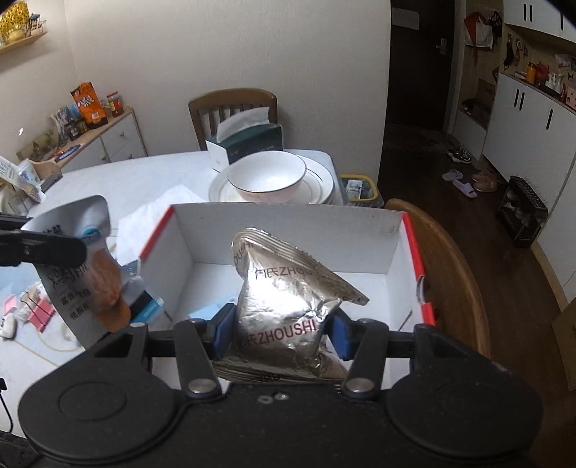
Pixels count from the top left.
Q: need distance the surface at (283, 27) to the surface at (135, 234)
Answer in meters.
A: 1.035 metres
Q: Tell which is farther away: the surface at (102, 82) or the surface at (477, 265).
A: The surface at (477, 265)
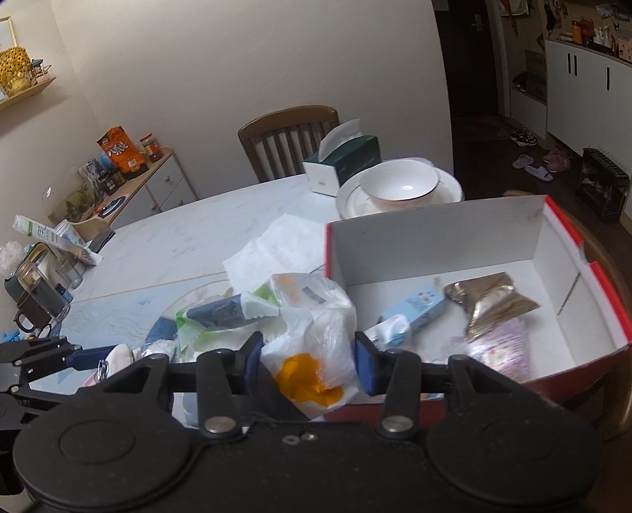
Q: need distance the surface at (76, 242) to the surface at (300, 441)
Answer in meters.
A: 1.099 metres
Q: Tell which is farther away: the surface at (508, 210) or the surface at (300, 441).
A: The surface at (508, 210)
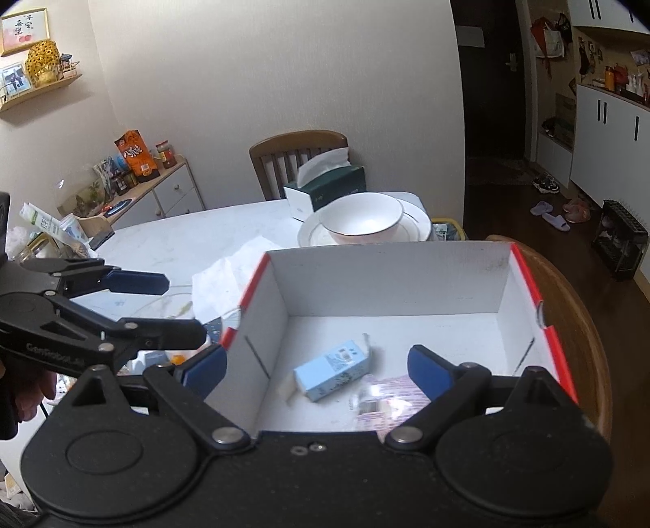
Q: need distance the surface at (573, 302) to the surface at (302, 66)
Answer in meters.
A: 1.201 metres
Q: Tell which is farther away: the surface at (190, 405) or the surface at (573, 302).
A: The surface at (573, 302)
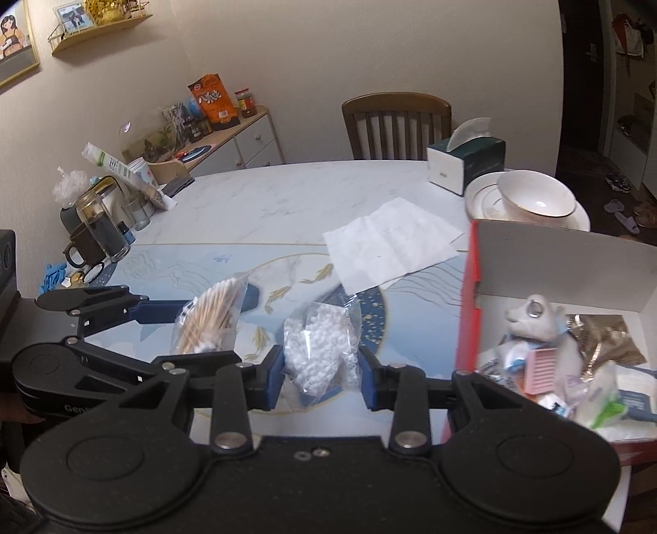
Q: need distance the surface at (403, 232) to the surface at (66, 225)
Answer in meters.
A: 0.930 metres
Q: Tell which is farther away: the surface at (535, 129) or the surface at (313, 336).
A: The surface at (535, 129)
